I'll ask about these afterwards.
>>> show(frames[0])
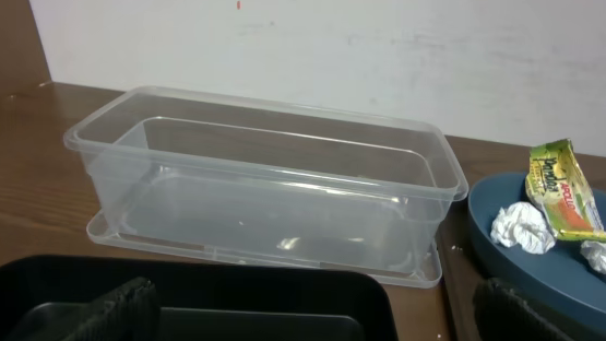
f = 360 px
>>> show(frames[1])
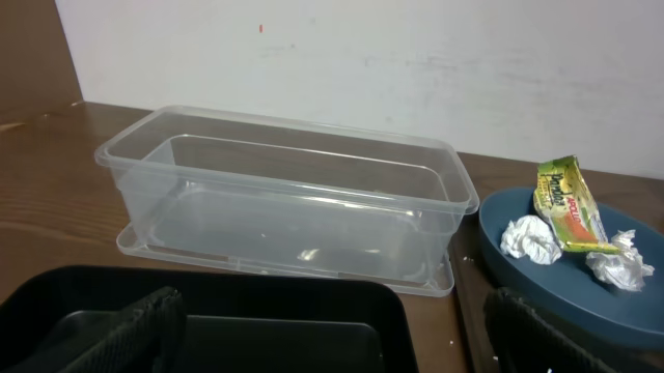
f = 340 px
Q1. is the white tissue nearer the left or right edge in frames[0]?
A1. Right.

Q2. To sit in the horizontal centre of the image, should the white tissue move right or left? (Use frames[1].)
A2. Left.

